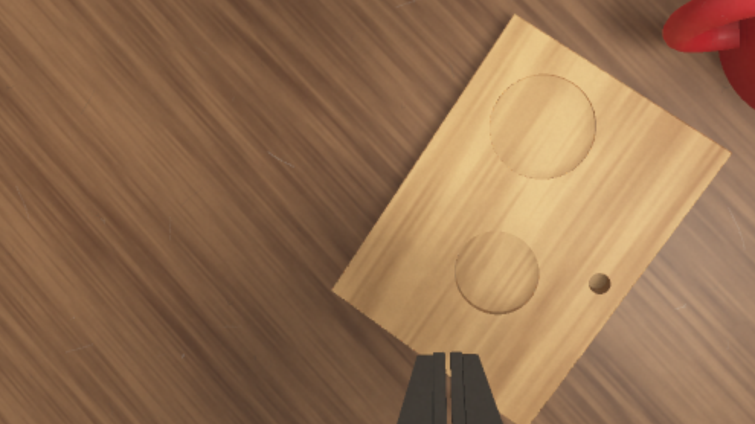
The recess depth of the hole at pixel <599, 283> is 9 mm.
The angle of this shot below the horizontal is 75°.
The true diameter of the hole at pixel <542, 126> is 40 mm.
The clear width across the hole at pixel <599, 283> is 8 mm.
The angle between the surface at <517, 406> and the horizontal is 0°.
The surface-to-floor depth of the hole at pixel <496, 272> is 4 mm.
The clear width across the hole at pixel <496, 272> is 33 mm.
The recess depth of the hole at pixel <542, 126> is 3 mm.
